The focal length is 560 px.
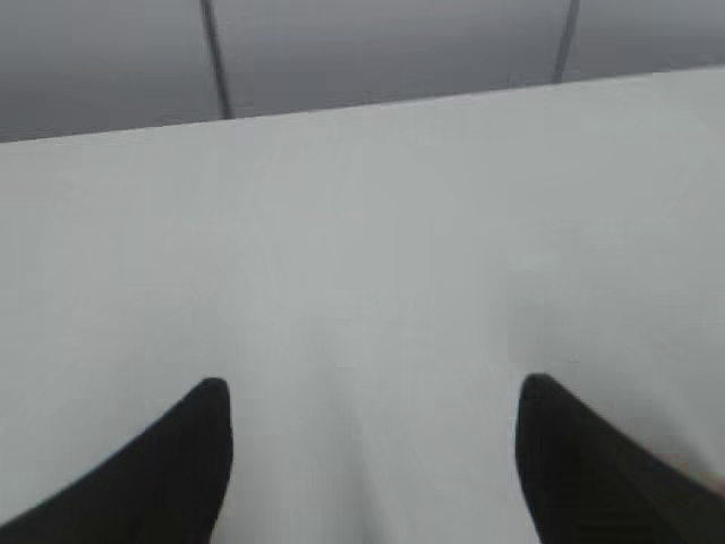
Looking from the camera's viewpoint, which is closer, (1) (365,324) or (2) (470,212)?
(1) (365,324)

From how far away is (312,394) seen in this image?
297 mm

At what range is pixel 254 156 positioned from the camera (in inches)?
17.84

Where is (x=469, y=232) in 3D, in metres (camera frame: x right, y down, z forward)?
(0.077, -0.015, 0.398)

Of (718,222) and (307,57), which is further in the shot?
(307,57)

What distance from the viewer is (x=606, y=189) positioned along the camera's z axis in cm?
44.3

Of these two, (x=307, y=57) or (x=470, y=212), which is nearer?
(x=470, y=212)

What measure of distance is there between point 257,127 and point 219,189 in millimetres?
91

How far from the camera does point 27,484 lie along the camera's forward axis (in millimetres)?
259

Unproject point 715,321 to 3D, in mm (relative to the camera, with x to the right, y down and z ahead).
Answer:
(217, 42, 346)

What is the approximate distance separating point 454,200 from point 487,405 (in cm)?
17.5

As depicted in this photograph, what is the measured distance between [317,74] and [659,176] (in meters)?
0.341

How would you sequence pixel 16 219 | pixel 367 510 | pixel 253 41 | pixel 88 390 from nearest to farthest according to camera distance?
pixel 367 510, pixel 88 390, pixel 16 219, pixel 253 41

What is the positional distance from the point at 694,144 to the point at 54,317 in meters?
0.517

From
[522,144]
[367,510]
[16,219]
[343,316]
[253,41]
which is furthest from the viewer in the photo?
[253,41]

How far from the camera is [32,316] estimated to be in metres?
0.329

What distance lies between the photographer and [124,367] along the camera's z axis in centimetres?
30.6

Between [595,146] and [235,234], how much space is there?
0.317 metres

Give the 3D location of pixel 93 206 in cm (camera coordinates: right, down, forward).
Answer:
(-19.2, -3.3, 40.1)

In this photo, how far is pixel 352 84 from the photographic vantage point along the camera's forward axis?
1.989ft

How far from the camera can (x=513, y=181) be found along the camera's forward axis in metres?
0.445

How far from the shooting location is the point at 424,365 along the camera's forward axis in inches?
12.35

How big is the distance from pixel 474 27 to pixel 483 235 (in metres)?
0.306
